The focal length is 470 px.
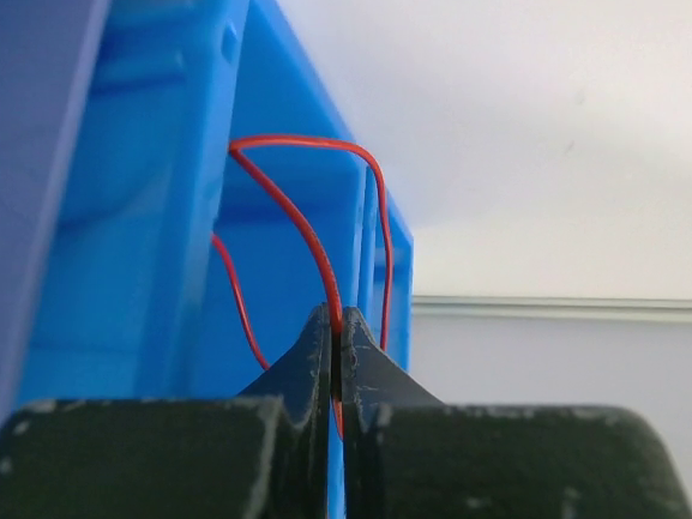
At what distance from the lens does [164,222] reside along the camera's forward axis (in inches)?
4.89

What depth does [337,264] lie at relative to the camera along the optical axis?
0.852ft

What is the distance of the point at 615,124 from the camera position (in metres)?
0.232

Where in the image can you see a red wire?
(301, 225)

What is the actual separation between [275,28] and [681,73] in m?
0.164

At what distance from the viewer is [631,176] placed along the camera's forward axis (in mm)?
289

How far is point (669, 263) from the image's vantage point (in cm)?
48.3

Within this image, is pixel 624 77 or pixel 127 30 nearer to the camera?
pixel 127 30

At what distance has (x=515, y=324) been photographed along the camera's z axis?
2.501ft

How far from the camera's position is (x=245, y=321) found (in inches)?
10.21

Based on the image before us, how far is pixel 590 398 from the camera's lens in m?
0.707

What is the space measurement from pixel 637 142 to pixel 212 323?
0.833 ft

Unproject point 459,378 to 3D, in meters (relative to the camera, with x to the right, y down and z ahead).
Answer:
(0.186, 0.194, 0.766)

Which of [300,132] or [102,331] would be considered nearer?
[102,331]

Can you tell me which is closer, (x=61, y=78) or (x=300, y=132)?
(x=61, y=78)

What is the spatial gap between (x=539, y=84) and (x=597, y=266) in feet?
1.250

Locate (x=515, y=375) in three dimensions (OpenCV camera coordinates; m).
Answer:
(0.268, 0.185, 0.744)
